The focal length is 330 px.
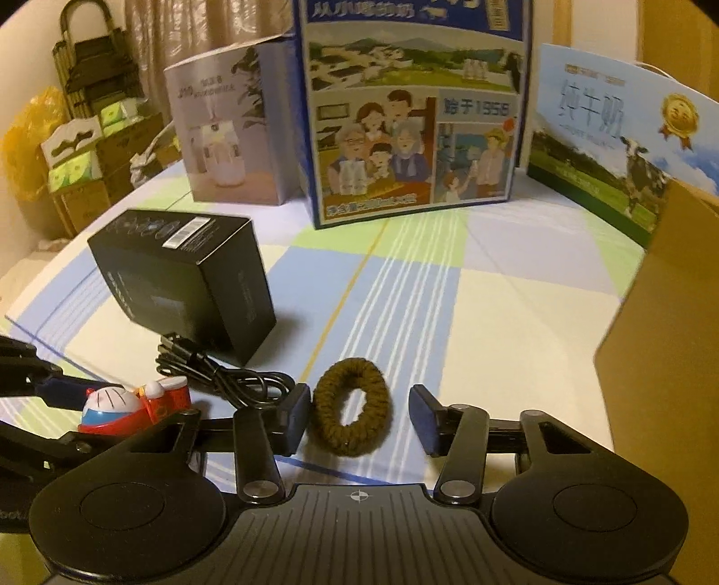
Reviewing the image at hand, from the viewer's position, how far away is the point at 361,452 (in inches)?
6.03

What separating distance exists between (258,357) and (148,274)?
0.083m

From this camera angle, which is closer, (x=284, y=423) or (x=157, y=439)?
(x=157, y=439)

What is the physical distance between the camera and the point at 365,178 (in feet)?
0.923

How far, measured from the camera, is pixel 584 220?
31.6cm

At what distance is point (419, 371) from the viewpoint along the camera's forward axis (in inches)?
7.34

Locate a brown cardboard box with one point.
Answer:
(665, 338)

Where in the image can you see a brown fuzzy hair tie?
(328, 405)

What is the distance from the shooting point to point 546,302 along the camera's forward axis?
8.73 inches

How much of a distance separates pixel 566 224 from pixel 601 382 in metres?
0.212

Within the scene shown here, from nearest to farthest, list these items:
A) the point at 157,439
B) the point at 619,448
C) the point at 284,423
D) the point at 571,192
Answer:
the point at 157,439 < the point at 284,423 < the point at 619,448 < the point at 571,192

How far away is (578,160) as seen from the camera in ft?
1.046

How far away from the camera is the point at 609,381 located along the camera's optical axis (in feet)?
0.509

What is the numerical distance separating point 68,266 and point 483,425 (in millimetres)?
453

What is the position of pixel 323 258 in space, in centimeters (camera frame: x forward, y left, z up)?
(26.9, 2.7, 4.4)

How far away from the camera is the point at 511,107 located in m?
0.261

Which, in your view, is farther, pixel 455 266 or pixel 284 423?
pixel 455 266

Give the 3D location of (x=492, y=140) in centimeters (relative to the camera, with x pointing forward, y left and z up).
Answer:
(28.3, -13.4, 16.9)

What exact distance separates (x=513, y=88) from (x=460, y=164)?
0.328ft
